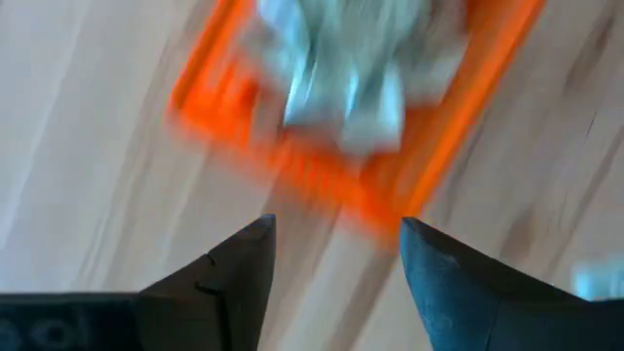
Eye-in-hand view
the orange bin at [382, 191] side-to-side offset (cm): right 2.4
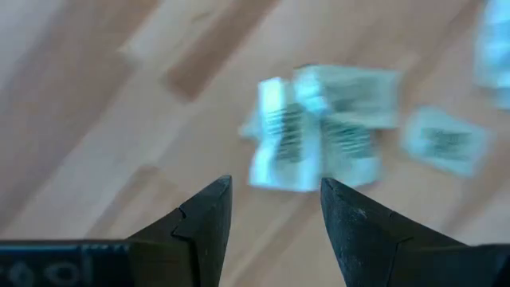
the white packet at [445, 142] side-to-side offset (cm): right 12.0
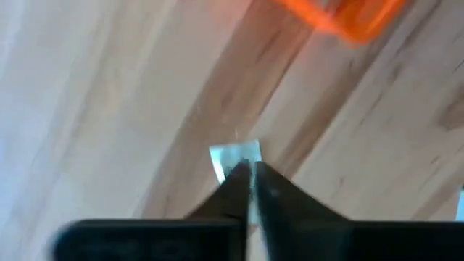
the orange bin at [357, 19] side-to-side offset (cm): right 6.7
